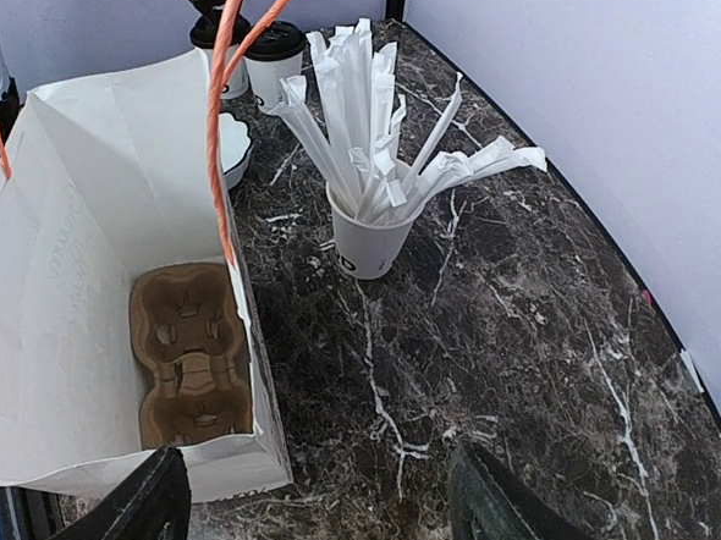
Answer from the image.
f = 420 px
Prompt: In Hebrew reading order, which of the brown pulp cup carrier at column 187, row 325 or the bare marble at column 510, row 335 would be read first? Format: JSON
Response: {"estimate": "the bare marble"}

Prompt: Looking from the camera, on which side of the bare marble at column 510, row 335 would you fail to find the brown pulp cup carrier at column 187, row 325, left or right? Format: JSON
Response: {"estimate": "right"}

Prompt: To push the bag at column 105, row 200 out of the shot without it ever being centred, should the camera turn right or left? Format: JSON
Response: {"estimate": "right"}

